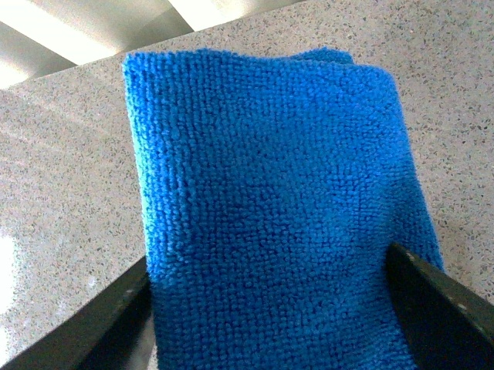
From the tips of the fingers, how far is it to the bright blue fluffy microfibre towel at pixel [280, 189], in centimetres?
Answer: 2.8 centimetres.
